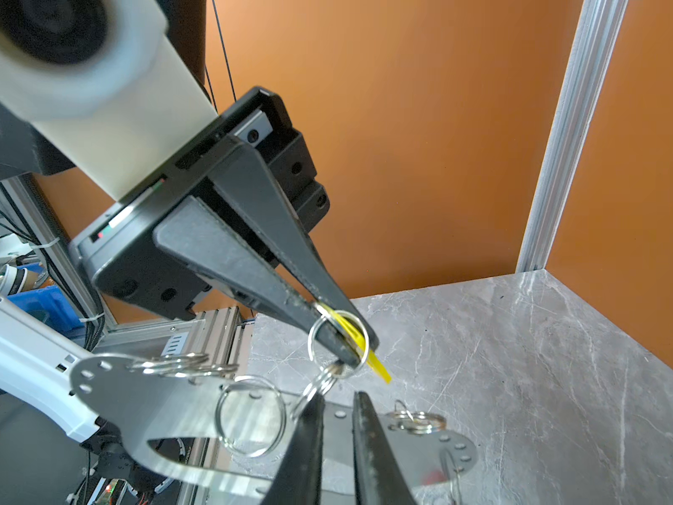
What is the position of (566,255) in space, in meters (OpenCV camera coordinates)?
(0.506, 0.005, 0.623)

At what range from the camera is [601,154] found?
0.517 metres

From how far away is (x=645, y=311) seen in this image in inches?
19.13

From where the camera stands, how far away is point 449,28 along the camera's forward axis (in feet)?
1.515

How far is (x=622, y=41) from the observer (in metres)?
0.457

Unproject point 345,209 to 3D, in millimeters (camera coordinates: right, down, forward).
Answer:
(19, -86, 595)

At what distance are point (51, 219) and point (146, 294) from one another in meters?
0.606

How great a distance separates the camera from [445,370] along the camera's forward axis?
1.615 ft

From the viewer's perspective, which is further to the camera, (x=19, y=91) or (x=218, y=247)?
(x=218, y=247)

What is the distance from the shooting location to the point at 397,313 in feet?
2.006

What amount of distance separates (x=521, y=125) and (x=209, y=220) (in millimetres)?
655

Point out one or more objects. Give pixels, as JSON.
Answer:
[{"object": "yellow tag", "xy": [374, 364]}, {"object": "keyring", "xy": [183, 365]}]

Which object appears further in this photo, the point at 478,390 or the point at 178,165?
the point at 478,390

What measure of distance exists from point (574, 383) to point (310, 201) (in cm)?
54.0

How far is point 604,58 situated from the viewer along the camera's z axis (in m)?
0.481

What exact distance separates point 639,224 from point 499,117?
28.7 cm

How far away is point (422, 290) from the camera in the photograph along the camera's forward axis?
0.669 metres

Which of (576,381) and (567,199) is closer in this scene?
(576,381)
